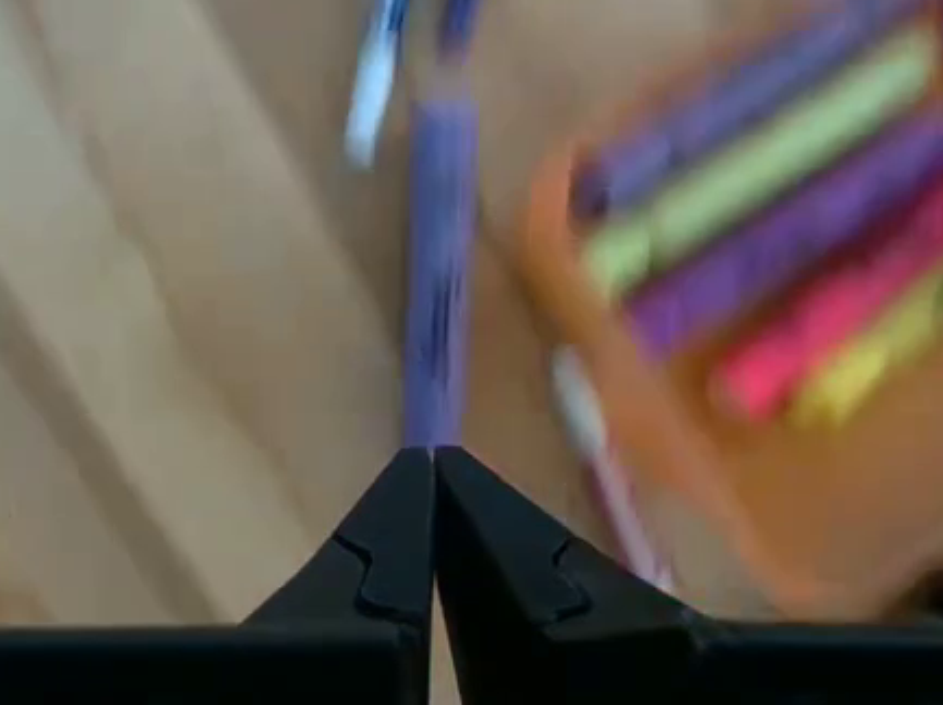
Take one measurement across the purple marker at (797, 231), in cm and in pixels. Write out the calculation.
Real span ≈ 2.1 cm
Opposite edges: (780, 204), (817, 260)
Span in pixels = √((817 - 780)² + (260 - 204)²) = 67 px
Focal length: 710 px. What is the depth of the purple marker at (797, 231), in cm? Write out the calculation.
Depth = focal length × real span / span in pixels = 710 × 2.1 / 67 = 22.3 cm
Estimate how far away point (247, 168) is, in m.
0.206
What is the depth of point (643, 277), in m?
0.217
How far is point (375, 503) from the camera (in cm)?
8.3
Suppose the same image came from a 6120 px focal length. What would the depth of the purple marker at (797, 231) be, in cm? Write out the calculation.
Depth = focal length × real span / span in pixels = 6120 × 2.1 / 67 = 191.8 cm
